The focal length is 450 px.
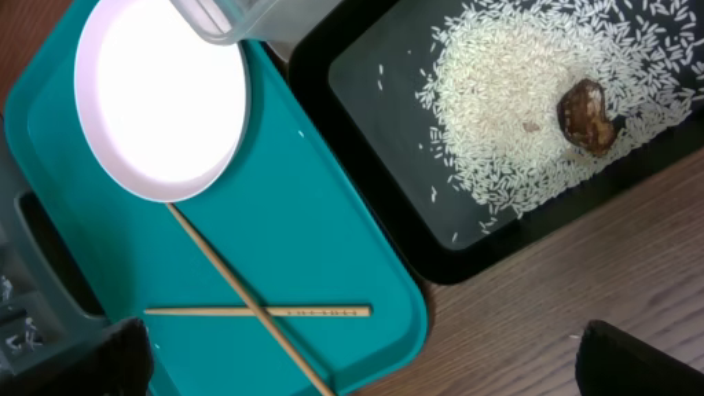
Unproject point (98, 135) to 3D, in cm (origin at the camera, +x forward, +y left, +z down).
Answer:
(41.4, 23.4, -5.8)

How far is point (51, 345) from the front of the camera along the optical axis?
1.338 ft

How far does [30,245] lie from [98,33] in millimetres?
216

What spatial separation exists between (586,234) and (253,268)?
25.8 cm

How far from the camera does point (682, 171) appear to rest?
0.825 ft

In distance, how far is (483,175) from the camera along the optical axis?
11.65 inches

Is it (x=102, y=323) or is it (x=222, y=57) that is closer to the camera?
(x=222, y=57)

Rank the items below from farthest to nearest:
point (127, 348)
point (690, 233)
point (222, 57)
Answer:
point (222, 57) → point (690, 233) → point (127, 348)

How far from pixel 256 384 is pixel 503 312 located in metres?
0.234

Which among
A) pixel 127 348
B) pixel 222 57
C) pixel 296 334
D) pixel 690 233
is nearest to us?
pixel 127 348

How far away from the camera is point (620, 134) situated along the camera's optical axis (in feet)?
0.848

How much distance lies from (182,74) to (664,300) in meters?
0.389

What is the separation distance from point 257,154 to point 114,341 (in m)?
0.287

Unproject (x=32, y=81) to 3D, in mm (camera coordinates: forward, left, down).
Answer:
(446, 320, -117)

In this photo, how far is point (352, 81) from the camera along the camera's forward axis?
0.319 m

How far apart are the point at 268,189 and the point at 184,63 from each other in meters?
0.128

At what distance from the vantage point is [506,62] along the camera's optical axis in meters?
0.277

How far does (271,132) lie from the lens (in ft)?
1.163

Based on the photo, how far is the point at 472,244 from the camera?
0.309 m

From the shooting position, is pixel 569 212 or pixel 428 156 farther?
pixel 428 156

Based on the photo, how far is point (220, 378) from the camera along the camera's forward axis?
0.427 m

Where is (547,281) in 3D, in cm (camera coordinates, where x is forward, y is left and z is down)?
(29.6, -13.1, 5.5)

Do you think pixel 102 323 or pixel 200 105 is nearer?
pixel 200 105
